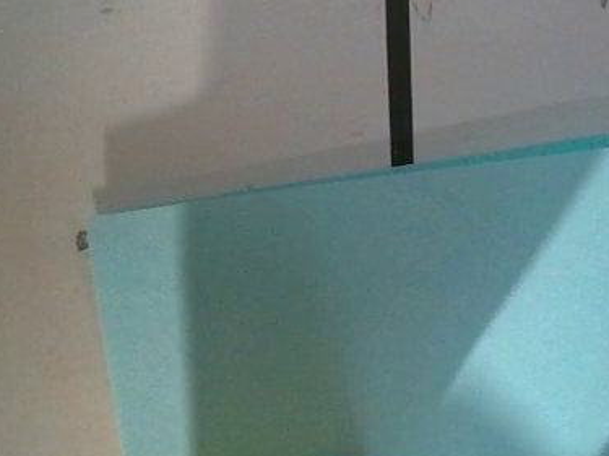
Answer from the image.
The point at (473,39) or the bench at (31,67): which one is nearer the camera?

Going with the bench at (31,67).

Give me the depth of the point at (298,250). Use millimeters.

I'd estimate 79 millimeters.

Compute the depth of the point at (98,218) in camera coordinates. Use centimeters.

Roughly 6.8 centimeters.

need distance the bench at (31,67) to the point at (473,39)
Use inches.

Just about 2.3 inches.

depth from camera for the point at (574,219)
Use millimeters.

Somewhere near 102 millimeters.

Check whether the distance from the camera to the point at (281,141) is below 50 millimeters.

No.

